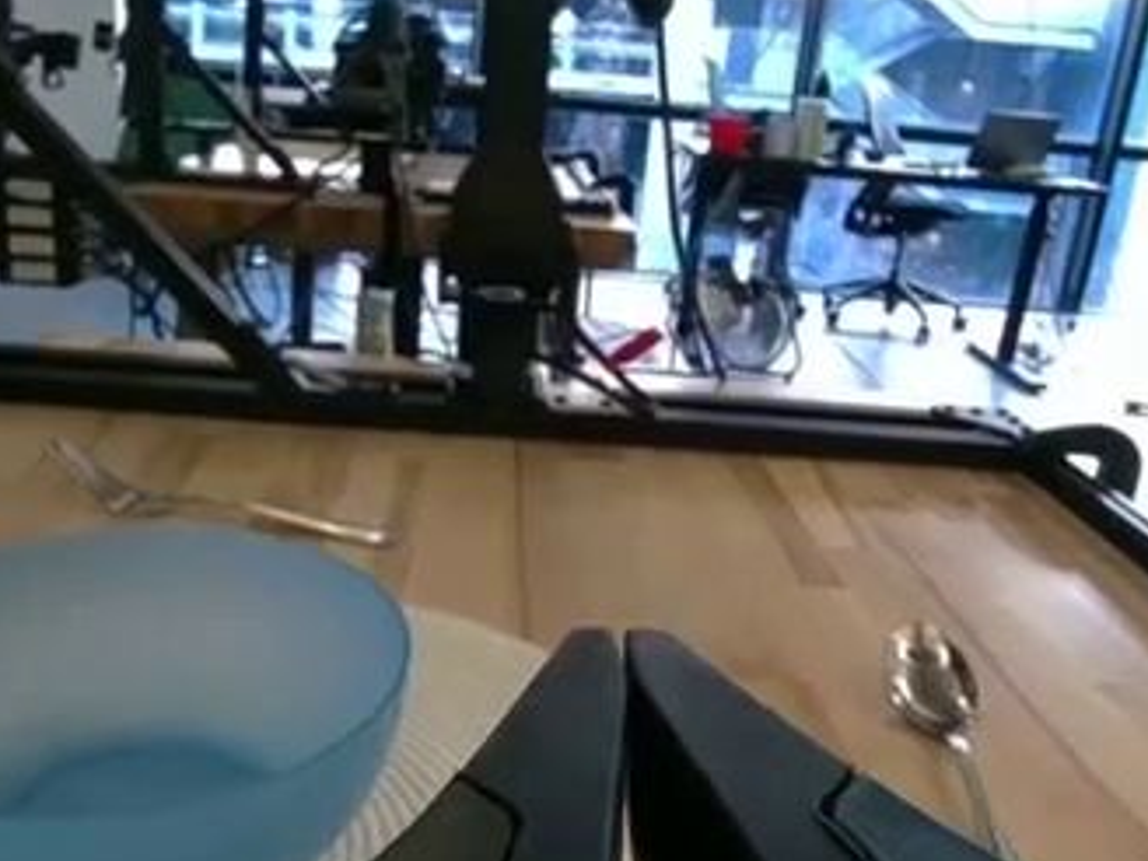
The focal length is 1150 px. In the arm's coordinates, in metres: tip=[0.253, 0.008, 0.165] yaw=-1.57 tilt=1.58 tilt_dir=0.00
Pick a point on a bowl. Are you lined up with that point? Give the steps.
Bowl: at (96, 712)
Going straight down, the gripper lands: below the image
Gap right in the image ≈ -0.154 m
Gap up in the image ≈ 0.250 m
Image right, in the arm's axes = (cos(yaw), sin(yaw)) = (cos(-1.57), sin(-1.57)) = (0.001, -1.000)
Image up, in the arm's axes = (-sin(yaw), cos(yaw)) = (1.000, 0.001)
Move = gap right × image right + gap up × image up = -0.154 × (0.001, -1.000) + 0.250 × (1.000, 0.001) = (0.250, 0.154) m
New position = tip + move = (0.253, 0.008) + (0.250, 0.154) = (0.503, 0.162) m
Length of the move = √(0.250² + 0.154²) = 0.294 m
Lined up (within 0.02 m)? 0.294 ≥ 0.02, so no
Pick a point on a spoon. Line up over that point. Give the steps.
Spoon: at (929, 666)
Going straight down, the gripper lands: below the image
Gap right in the image ≈ 0.161 m
Gap up in the image ≈ 0.322 m
Image right, in the arm's axes = (cos(yaw), sin(yaw)) = (cos(-1.57), sin(-1.57)) = (0.001, -1.000)
Image up, in the arm's axes = (-sin(yaw), cos(yaw)) = (1.000, 0.001)
Move = gap right × image right + gap up × image up = 0.161 × (0.001, -1.000) + 0.322 × (1.000, 0.001) = (0.322, -0.161) m
New position = tip + move = (0.253, 0.008) + (0.322, -0.161) = (0.575, -0.153) m
Length of the move = √(0.322² + (-0.161)²) = 0.360 m
Lined up before the move (within 0.02 m)? 0.360 ≥ 0.02, so no
